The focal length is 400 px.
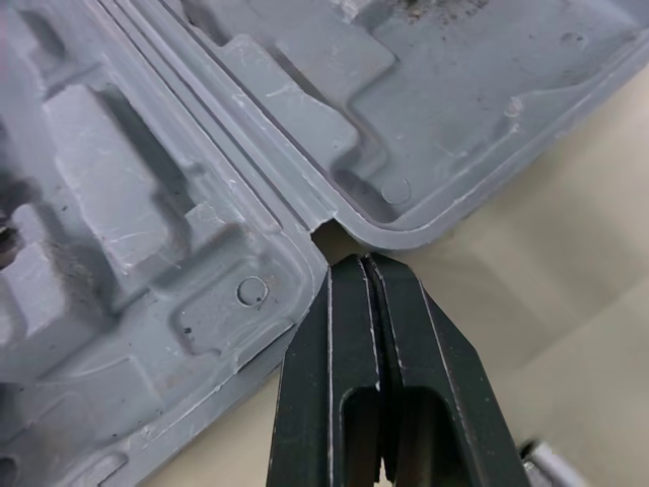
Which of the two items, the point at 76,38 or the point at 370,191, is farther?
the point at 76,38

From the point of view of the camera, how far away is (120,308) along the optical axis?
105 millimetres

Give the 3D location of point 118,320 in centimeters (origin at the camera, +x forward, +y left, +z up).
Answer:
(10.5, 5.4, -1.9)

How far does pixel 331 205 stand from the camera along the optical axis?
0.306ft

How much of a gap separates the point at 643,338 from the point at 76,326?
5.45 inches

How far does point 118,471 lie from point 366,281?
0.224 feet

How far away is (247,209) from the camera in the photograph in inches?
3.99

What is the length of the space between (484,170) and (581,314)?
44 mm

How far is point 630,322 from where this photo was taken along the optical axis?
3.78 inches

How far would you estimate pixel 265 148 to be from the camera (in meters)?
0.102

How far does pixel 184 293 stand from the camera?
0.105 metres

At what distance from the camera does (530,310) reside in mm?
98

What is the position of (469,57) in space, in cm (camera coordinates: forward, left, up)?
(11.5, -4.3, 5.5)

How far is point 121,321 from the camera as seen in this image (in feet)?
0.343

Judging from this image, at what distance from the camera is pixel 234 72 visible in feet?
0.368

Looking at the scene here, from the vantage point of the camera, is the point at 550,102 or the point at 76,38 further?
the point at 76,38

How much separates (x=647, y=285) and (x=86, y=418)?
144mm

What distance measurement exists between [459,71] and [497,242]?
0.051 m

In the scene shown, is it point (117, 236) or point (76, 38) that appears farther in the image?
point (76, 38)

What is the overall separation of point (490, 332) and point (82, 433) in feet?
0.337

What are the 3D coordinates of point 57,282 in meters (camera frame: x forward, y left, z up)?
(0.097, 0.065, -0.009)
